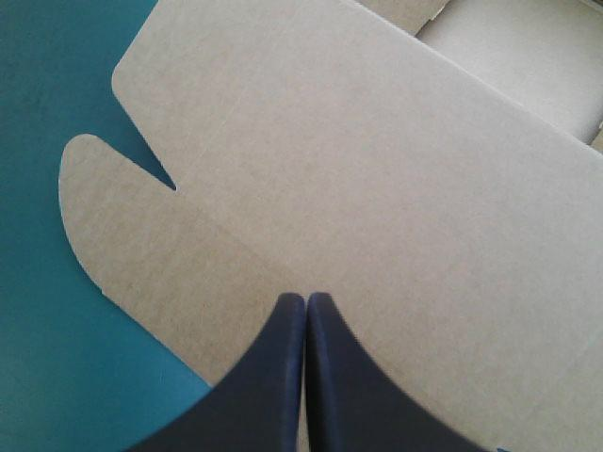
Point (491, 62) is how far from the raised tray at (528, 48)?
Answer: It's about 3.5 cm.
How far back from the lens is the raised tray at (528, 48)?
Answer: Approximately 40.9 cm.
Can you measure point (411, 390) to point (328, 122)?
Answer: ~12.2 cm
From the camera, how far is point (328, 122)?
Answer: I'd estimate 21.8 cm.
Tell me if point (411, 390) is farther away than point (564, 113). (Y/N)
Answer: N
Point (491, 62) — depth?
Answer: Estimated at 40.7 cm.
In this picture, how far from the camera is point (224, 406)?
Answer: Around 7.0 cm.
